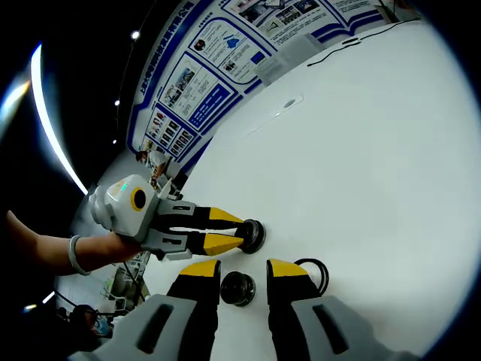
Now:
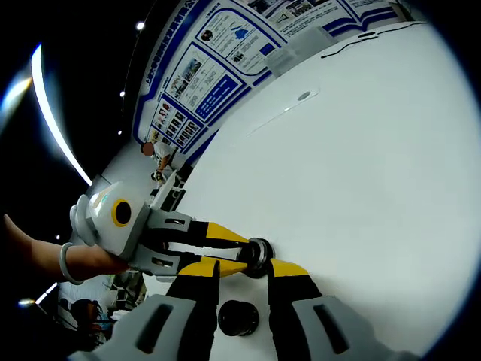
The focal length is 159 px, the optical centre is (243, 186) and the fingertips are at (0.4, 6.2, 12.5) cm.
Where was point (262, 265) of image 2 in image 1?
[255, 239]
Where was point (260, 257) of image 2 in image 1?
[253, 233]
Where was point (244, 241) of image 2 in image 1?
[240, 222]
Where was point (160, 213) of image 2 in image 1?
[168, 202]
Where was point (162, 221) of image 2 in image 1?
[170, 208]
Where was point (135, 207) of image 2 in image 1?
[148, 195]
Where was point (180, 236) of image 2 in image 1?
[186, 220]
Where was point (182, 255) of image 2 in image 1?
[189, 234]
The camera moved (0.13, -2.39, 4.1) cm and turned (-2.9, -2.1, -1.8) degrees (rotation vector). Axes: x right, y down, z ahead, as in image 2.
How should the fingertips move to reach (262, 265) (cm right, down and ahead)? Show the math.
In image 1: (255, 239)
Lens distortion: too large to triangulate
Depth ≈ 14.2 cm
Right of the camera ≈ 1.9 cm
Down from the camera ≈ 7.7 cm
Offset = (right, down, depth) - fingertips = (1.9, 7.7, 14.2) - (0.4, 6.2, 12.5) = (1.5, 1.5, 1.7) cm
Is that point where the fingertips would close? no
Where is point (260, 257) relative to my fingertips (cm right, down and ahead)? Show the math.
In image 1: (253, 233)
Lens distortion: too large to triangulate
Depth ≈ 14.5 cm
Right of the camera ≈ 1.7 cm
Down from the camera ≈ 7.0 cm
Offset = (right, down, depth) - fingertips = (1.7, 7.0, 14.5) - (0.4, 6.2, 12.5) = (1.3, 0.8, 2.0) cm
Is that point where the fingertips would close? no
